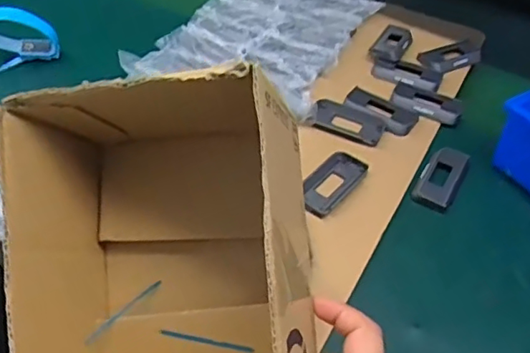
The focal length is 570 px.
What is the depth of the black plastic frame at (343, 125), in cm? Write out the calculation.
Edge pixels: (315, 110), (382, 135)
Real size ~ 7.3 cm
Size in the image = sqrt((382 - 315)**2 + (135 - 110)**2) = 72 px
Depth = focal length * real size / size in the image = 570 * 7.3 / 72 = 57.8 cm
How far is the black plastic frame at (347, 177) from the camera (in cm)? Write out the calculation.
Edge pixels: (306, 210), (357, 158)
Real size ~ 6.7 cm
Size in the image = sqrt((357 - 306)**2 + (210 - 158)**2) = 73 px
Depth = focal length * real size / size in the image = 570 * 6.7 / 73 = 52.3 cm
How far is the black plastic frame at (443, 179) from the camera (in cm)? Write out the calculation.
Edge pixels: (455, 149), (427, 205)
Real size ~ 6.0 cm
Size in the image = sqrt((455 - 427)**2 + (205 - 149)**2) = 63 px
Depth = focal length * real size / size in the image = 570 * 6.0 / 63 = 54.3 cm
